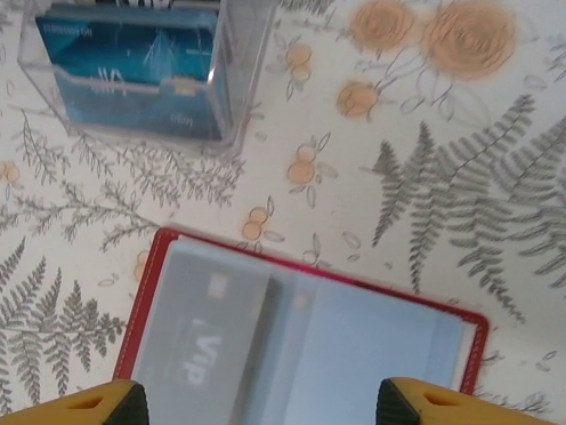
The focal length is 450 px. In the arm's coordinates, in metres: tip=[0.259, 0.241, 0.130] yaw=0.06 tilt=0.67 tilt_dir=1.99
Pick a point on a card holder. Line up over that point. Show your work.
Card holder: at (306, 365)
Spot straight below the gripper: (329, 354)
Error right in the image: about -0.010 m
Error up in the image: about -0.004 m
Image right, in the arm's axes = (cos(yaw), sin(yaw)) = (cos(0.06), sin(0.06)) = (0.998, 0.060)
Image up, in the arm's axes = (-sin(yaw), cos(yaw)) = (-0.060, 0.998)
Move = error right * image right + error up * image up = -0.010 * (0.998, 0.060) + (-0.004) * (-0.060, 0.998) = (-0.010, -0.005) m
New position = tip + move = (0.259, 0.241) + (-0.010, -0.005) = (0.249, 0.236) m
Length of the move = sqrt((-0.010)^2 + (-0.005)^2) = 0.011 m
Lined up already (within 0.02 m)? 0.011 < 0.02, so yes
